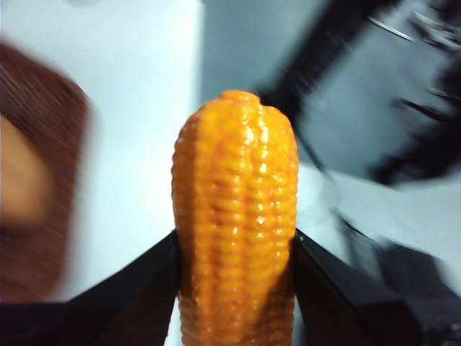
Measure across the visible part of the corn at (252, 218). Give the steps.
Actual size ≈ 4.3 cm
Edges: (174, 218), (296, 218)
Size in pixels = 296 - 174 = 122 px
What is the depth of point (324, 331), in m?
0.10
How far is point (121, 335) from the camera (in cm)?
7.7
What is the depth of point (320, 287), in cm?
9.5
